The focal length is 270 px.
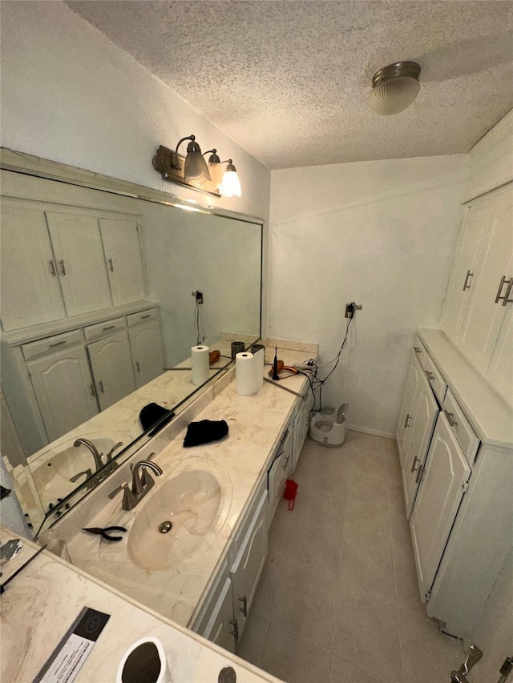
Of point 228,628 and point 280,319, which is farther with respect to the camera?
point 280,319

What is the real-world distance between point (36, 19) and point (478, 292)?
1938 millimetres

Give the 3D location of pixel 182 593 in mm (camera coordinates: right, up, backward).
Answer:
(-197, -670, -705)

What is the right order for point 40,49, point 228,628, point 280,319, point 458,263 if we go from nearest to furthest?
point 40,49
point 228,628
point 458,263
point 280,319

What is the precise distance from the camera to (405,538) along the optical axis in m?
1.64

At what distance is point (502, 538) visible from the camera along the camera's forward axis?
39.3 inches

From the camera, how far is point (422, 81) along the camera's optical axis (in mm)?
995

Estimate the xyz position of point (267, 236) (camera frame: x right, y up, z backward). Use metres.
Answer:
(0.09, 0.89, -2.25)

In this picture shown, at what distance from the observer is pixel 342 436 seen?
2348mm

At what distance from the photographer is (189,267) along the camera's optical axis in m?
1.52

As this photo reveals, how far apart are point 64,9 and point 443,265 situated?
7.36 ft

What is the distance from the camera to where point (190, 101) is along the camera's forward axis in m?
1.15

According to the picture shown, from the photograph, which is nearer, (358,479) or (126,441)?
(126,441)

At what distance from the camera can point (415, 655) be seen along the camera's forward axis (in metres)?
1.16

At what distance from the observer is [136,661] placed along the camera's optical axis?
46 cm

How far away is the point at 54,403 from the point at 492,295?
1849mm

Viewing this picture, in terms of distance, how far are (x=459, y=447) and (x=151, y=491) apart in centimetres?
125

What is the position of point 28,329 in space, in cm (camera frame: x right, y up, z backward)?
(-64, 3, -75)

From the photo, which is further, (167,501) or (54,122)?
(167,501)

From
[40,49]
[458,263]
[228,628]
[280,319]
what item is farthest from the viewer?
[280,319]

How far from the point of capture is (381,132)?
1427 mm

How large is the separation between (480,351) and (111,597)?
167 centimetres

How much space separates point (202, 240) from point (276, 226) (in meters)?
0.87
